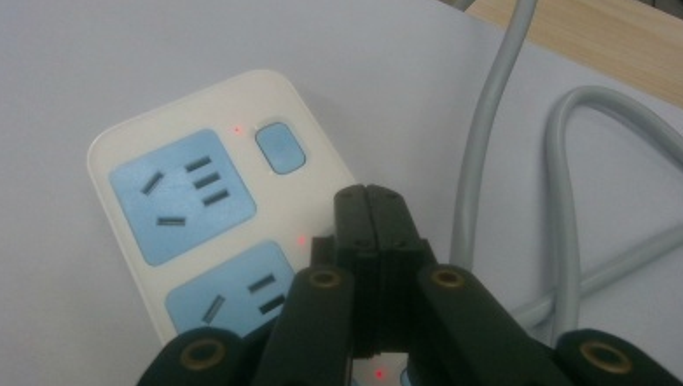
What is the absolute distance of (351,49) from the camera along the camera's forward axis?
0.579 feet

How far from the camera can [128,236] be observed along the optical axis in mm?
106

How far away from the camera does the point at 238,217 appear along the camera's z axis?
111mm

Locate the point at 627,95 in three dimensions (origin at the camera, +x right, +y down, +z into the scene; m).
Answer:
(0.138, -0.047, 0.185)

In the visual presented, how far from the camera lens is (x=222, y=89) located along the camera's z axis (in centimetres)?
12.7

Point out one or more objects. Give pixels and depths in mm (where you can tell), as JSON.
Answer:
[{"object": "power strip", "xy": [198, 210], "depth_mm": 110}, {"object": "grey cable", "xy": [493, 114]}]

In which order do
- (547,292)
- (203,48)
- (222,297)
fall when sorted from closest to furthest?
1. (222,297)
2. (547,292)
3. (203,48)

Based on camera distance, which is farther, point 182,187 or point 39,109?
point 39,109

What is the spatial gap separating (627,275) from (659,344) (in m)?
0.026

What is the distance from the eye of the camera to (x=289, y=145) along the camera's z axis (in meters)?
0.122

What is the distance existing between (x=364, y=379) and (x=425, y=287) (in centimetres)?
3.2

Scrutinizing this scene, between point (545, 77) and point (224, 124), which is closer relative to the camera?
point (224, 124)

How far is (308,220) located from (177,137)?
0.050m

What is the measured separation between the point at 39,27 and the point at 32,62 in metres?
0.019

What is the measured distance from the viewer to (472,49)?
7.29 inches

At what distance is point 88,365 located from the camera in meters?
0.118

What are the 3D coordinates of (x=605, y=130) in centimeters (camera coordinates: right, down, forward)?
(12.1, -2.9, 17.7)

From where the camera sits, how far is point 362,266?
76 mm
